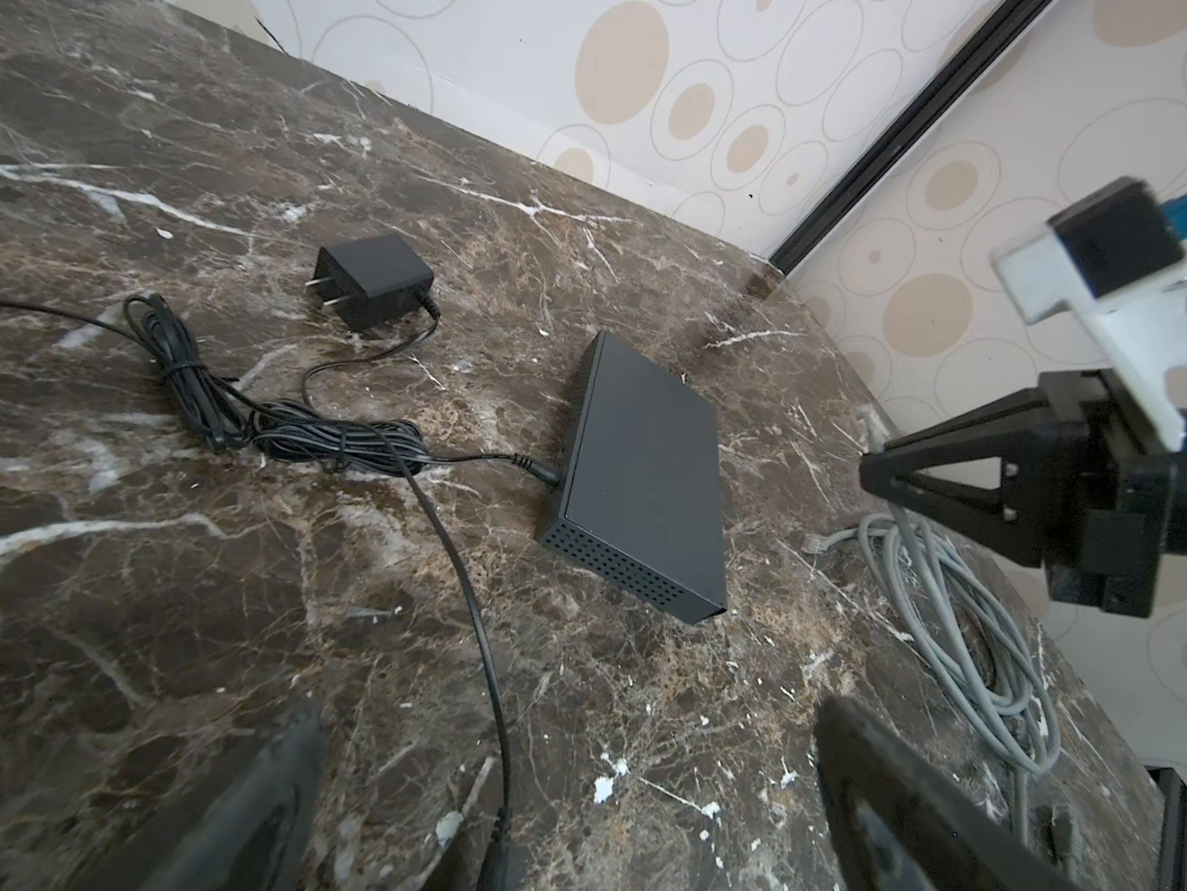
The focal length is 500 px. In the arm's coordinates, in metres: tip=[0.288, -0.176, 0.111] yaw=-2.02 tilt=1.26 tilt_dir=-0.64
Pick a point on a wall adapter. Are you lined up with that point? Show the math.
Wall adapter: at (375, 276)
Going straight down, the gripper lands at: (395, 818)
Offset right in the picture ≈ -0.066 m
Offset up in the picture ≈ 0.203 m
Picture right, in the arm's axes = (cos(yaw), sin(yaw)) = (cos(-2.02), sin(-2.02)) = (-0.434, -0.901)
Picture up, in the arm's axes = (-sin(yaw), cos(yaw)) = (0.901, -0.434)
Move = offset right * picture right + offset up * picture up = -0.066 * (-0.434, -0.901) + 0.203 * (0.901, -0.434) = (0.212, -0.029) m
Target = tip + move = (0.288, -0.176) + (0.212, -0.029) = (0.500, -0.205) m
Length of the move = sqrt(0.212^2 + (-0.029)^2) = 0.214 m
Lined up (within 0.02 m)? 0.214 >= 0.02, so no
